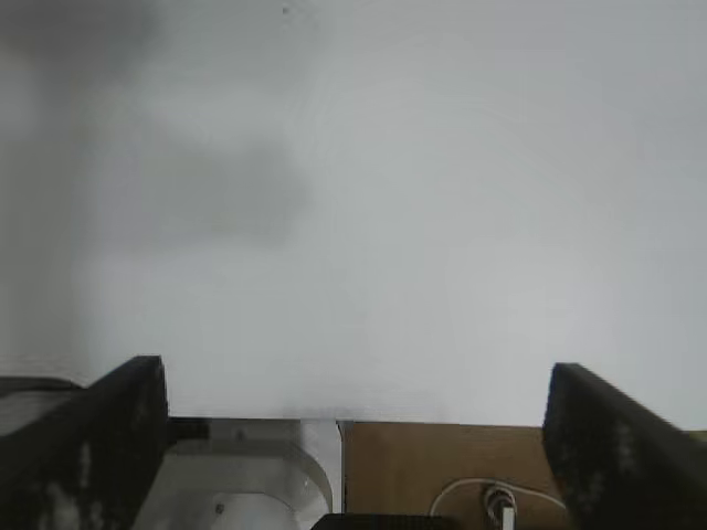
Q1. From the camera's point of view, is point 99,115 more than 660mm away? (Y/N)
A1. N

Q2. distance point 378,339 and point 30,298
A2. about 215mm

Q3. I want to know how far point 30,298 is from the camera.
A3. about 351mm

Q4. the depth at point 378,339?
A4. about 347mm

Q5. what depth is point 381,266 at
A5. about 347mm

